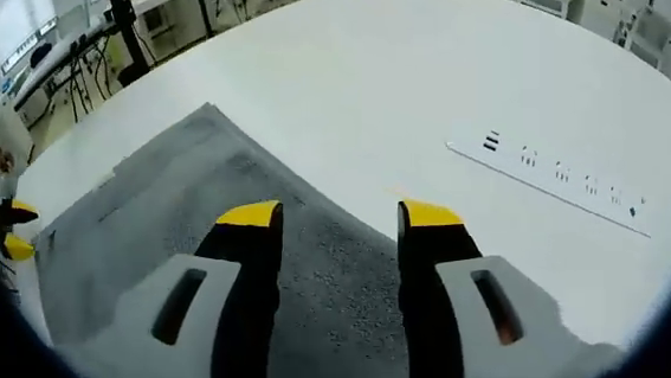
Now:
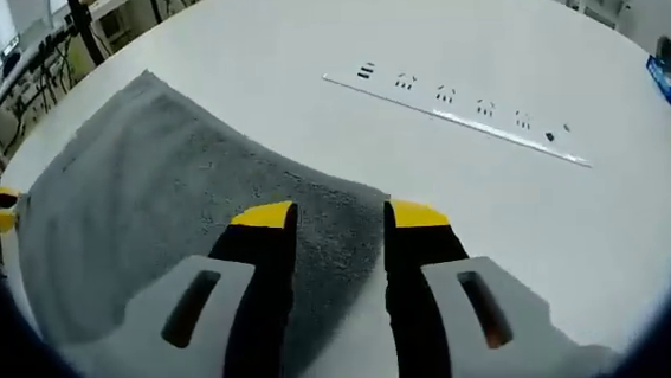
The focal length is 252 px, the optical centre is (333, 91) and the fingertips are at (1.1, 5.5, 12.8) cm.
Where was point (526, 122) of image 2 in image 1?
[593, 187]
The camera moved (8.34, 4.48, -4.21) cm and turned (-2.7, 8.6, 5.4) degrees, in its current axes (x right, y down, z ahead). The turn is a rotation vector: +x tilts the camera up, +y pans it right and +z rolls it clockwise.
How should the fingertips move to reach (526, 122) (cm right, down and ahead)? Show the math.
Same point in image 1: (593, 187)
Lens distortion: too large to triangulate
Depth ≈ 18.5 cm
Right of the camera ≈ 18.2 cm
Down from the camera ≈ 2.9 cm
From the fingertips = (right, down, depth) - fingertips = (18.2, 2.9, 18.5) - (1.1, 5.5, 12.8) = (17.1, -2.6, 5.7) cm
Between the fingers? no
